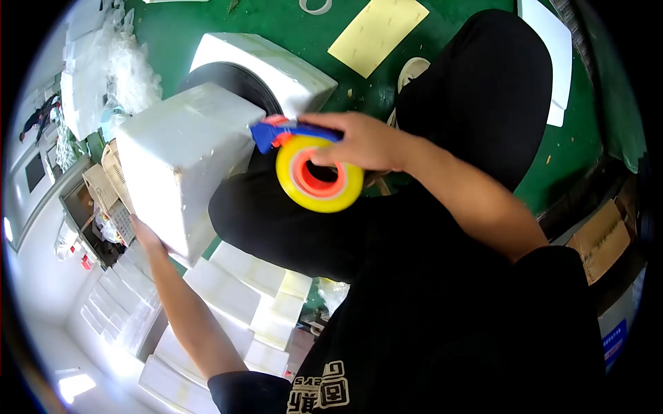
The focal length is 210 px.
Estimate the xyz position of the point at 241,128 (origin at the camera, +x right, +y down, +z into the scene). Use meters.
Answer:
(-0.147, -0.133, 0.318)

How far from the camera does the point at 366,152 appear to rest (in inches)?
9.26

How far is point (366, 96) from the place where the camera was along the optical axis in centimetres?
58.5

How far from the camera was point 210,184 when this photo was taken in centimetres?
31.7

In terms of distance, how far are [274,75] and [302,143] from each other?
0.221m

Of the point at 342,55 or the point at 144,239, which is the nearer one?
the point at 144,239

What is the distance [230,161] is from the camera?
0.347 meters

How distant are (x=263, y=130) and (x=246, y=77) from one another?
0.213 m

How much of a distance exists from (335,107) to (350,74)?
0.119 meters

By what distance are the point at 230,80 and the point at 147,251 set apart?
41.1 centimetres

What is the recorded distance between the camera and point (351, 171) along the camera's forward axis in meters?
0.283

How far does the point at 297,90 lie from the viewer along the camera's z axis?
1.245 ft

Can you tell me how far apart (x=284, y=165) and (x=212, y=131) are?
0.127 metres

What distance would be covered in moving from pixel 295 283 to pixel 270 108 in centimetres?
108.5

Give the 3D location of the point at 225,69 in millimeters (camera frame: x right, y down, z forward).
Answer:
(-230, -306, 356)

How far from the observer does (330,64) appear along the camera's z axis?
0.542 meters

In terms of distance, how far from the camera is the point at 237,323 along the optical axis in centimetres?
68.3

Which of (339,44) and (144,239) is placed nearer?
(144,239)

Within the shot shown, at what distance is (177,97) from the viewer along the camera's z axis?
29.3 cm

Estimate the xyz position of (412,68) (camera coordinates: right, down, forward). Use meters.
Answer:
(0.229, -0.384, 0.462)
